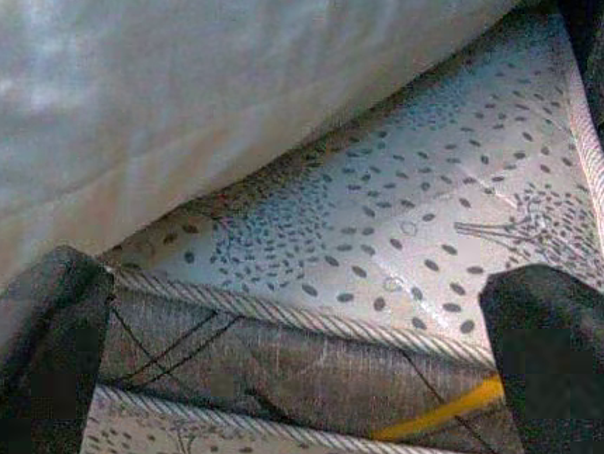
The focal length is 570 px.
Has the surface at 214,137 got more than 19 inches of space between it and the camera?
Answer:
No.
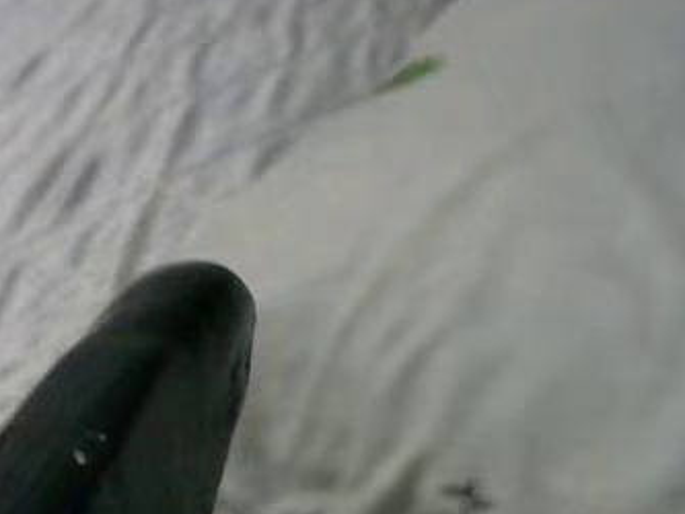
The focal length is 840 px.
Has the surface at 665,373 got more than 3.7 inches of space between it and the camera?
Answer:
Yes.
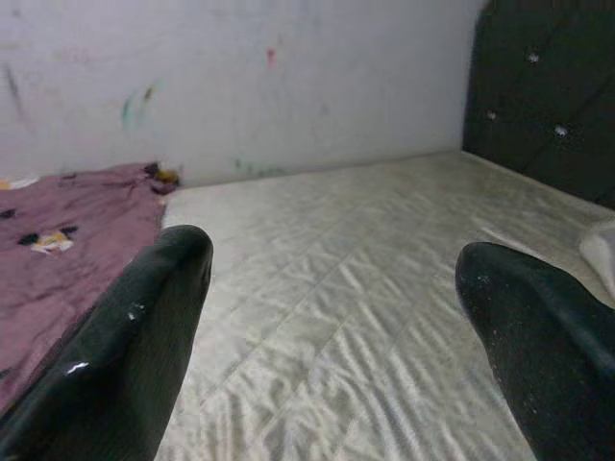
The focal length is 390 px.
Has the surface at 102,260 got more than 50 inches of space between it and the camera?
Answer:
No.
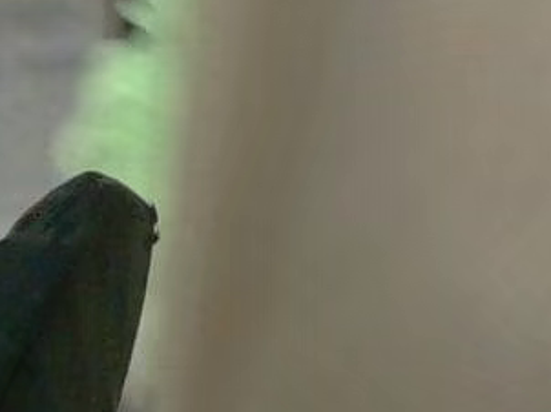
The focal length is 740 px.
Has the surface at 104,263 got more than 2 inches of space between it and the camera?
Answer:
Yes.
